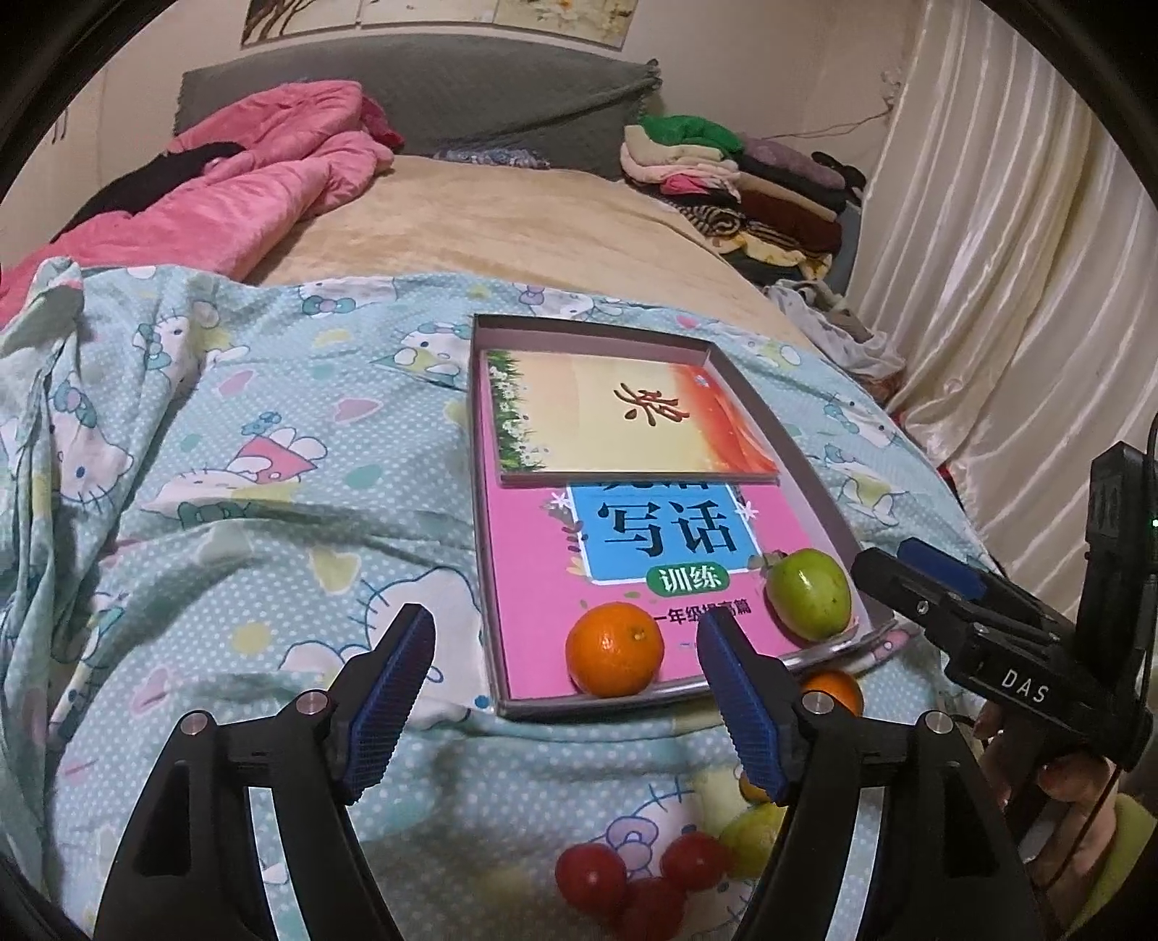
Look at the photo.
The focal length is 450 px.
need width of the orange at (x=616, y=641)
(Unit: centimetres) Round it.
Answer: 4
